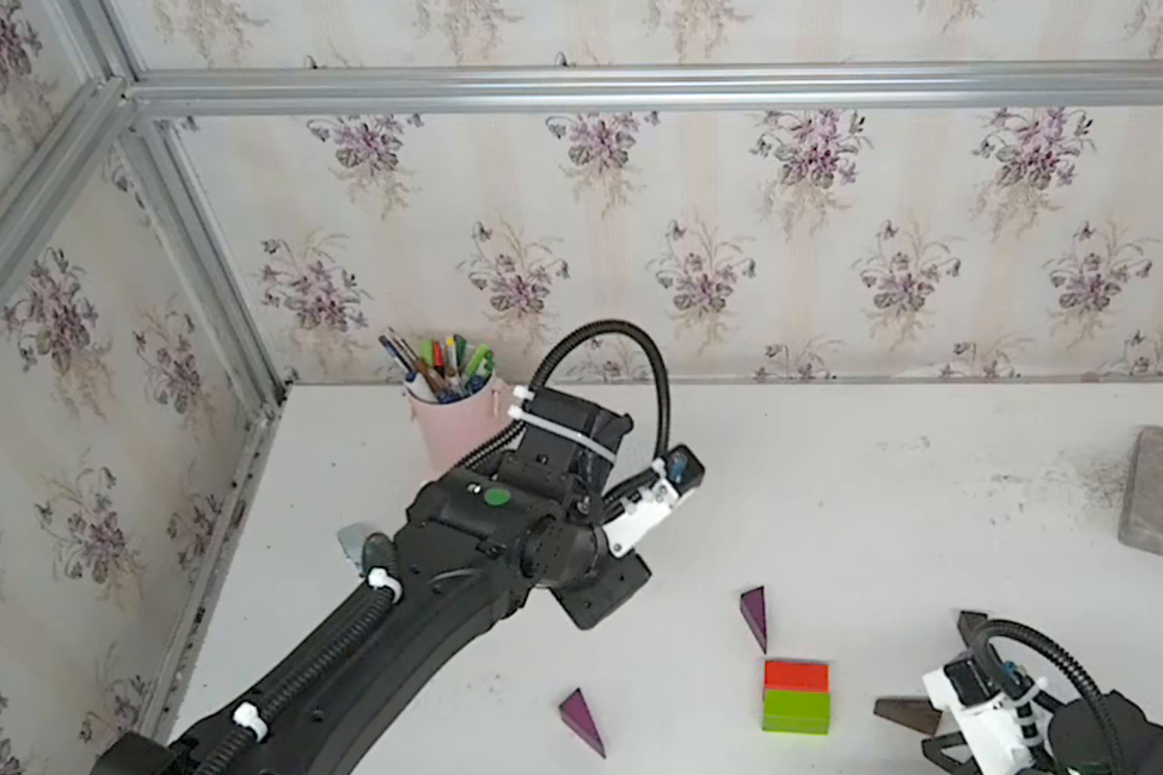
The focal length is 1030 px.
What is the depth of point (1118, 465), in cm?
115.3
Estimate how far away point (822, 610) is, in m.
1.014
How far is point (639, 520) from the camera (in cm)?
74.4
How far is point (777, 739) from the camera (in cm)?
93.5
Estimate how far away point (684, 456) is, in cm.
75.4
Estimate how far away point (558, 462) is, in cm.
64.9
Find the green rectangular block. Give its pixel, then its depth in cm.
(783, 709), 93.9 cm
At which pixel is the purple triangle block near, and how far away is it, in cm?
(575, 709), 93.1 cm
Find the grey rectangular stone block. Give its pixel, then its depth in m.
(1159, 499), 1.085 m
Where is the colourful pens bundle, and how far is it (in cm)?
(454, 368), 109.1 cm
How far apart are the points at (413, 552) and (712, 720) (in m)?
0.454
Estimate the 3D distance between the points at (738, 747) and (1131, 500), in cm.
50.0
